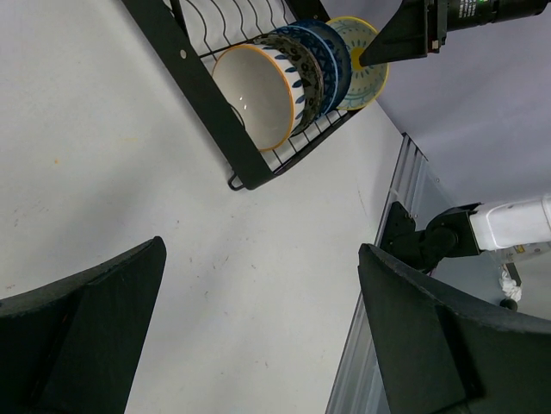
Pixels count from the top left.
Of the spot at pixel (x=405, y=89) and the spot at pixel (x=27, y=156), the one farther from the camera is the spot at pixel (x=405, y=89).
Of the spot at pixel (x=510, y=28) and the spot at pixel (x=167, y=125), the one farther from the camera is the spot at pixel (x=510, y=28).
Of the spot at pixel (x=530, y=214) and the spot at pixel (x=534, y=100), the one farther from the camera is the spot at pixel (x=534, y=100).
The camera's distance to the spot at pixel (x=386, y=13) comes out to 56.6 centimetres.
